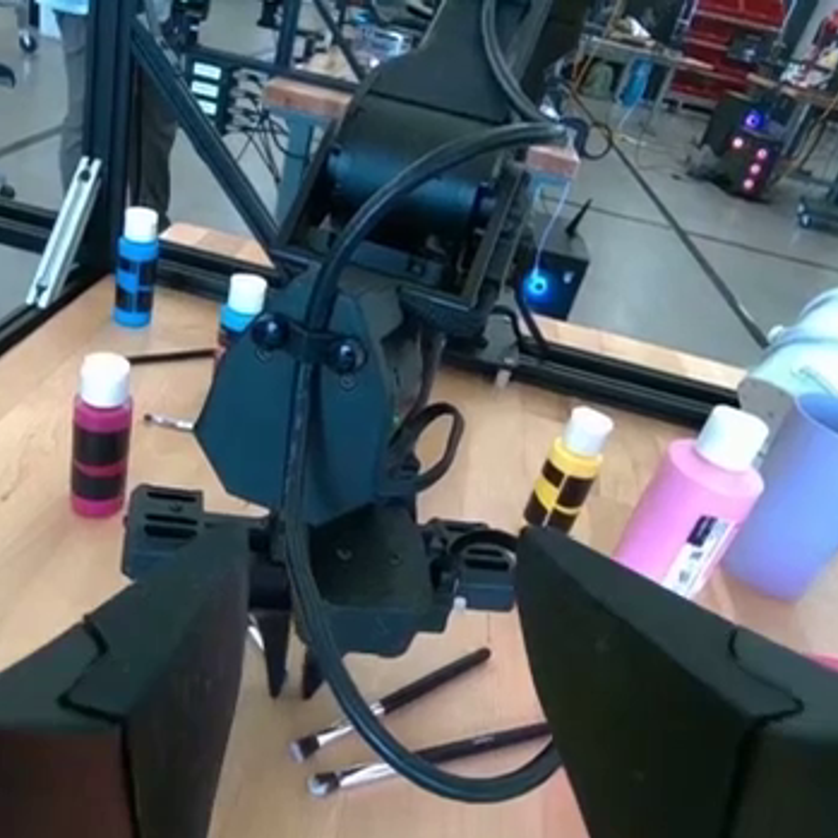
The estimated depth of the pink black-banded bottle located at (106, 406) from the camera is 44 cm.
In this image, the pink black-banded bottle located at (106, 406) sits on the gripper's left.
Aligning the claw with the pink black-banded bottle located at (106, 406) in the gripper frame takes 13 cm left and 9 cm down.
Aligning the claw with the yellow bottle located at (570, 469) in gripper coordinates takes 15 cm right and 15 cm down.
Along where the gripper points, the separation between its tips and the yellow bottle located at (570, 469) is 37 cm.
